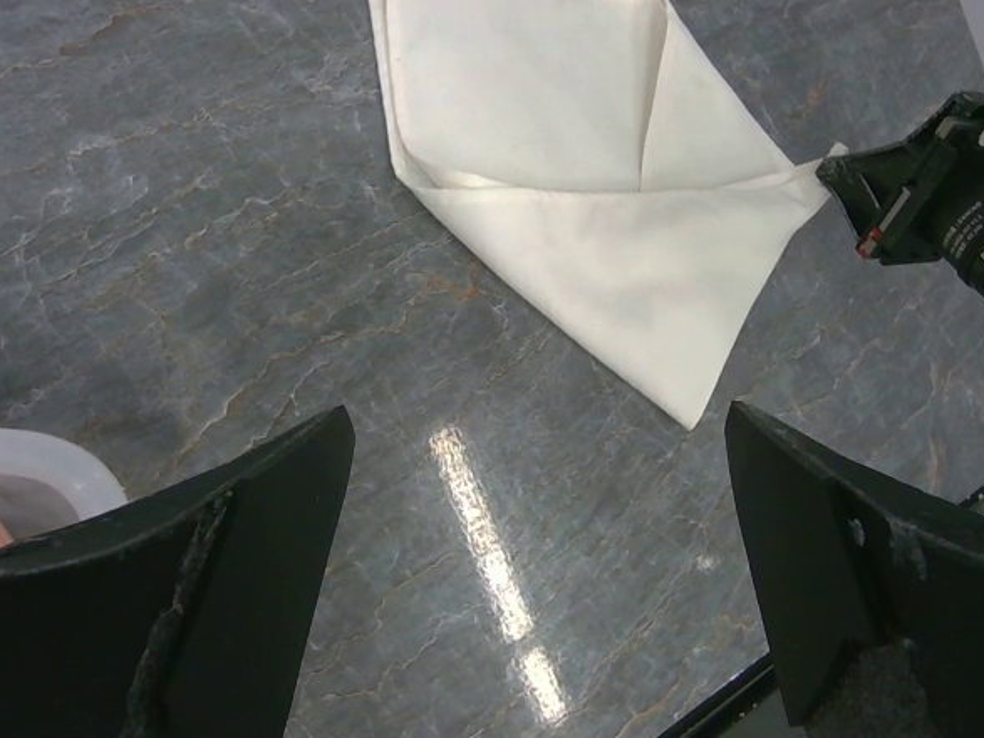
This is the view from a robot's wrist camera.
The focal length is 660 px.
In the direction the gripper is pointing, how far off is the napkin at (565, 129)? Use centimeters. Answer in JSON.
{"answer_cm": 30.4}
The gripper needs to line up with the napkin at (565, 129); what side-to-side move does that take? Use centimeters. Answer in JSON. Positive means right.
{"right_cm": 1.7}
